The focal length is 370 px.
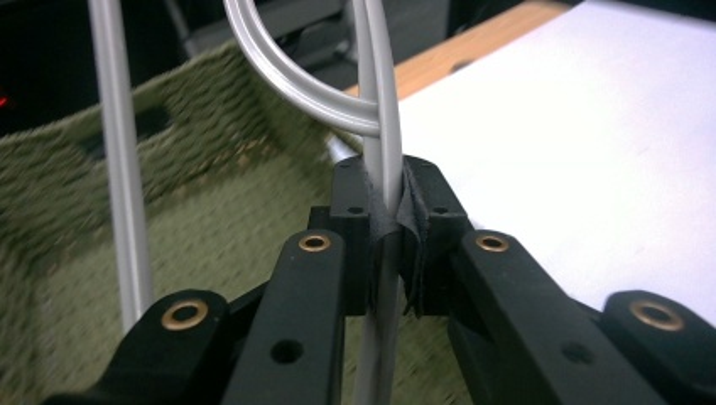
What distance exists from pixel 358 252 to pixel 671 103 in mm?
467

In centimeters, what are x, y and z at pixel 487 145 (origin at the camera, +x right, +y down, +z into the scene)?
(13.3, -5.9, 37.7)

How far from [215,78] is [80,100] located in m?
1.396

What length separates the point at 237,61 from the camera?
34.7 cm

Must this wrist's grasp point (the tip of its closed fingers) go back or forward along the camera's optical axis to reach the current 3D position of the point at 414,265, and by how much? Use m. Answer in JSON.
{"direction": "back", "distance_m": 0.022}

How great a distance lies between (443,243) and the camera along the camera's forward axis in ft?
0.276

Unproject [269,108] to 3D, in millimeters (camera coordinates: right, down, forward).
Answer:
(-89, -94, 366)

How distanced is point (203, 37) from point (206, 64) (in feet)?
4.171

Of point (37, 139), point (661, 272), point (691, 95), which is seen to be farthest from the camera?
point (691, 95)

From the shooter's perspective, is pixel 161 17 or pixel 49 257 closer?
pixel 49 257

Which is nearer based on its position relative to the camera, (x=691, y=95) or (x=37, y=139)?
(x=37, y=139)

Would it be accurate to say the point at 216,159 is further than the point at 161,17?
No

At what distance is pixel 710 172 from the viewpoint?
321mm

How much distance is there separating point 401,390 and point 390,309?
165mm

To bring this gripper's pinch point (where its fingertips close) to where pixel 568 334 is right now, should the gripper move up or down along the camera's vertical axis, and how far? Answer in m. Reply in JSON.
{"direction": "down", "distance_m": 0.018}

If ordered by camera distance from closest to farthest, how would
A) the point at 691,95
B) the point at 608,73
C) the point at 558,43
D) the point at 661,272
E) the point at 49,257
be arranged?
1. the point at 661,272
2. the point at 49,257
3. the point at 691,95
4. the point at 608,73
5. the point at 558,43

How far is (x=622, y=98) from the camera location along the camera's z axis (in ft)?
1.323

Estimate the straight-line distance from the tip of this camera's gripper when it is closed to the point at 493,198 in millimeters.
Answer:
245

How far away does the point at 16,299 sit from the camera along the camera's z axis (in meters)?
0.290

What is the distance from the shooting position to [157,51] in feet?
4.409

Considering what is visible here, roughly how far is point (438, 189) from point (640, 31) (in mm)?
587

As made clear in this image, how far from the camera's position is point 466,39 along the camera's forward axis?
1.850 ft

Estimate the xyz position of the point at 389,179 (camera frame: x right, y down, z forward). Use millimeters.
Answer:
(9, -7, 103)

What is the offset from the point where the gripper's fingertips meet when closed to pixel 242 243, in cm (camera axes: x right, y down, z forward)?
(-11.2, 3.4, 21.2)

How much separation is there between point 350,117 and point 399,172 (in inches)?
0.89

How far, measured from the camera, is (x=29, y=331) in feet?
0.930

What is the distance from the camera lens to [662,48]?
0.461m
